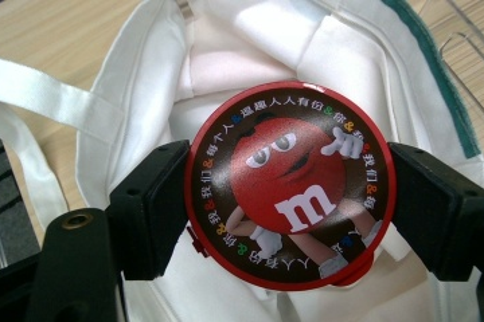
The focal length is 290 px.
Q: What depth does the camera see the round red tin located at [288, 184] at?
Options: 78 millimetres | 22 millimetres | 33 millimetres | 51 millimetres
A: 78 millimetres
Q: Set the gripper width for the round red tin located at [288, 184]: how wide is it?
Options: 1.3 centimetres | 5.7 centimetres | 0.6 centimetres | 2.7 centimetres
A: 5.7 centimetres
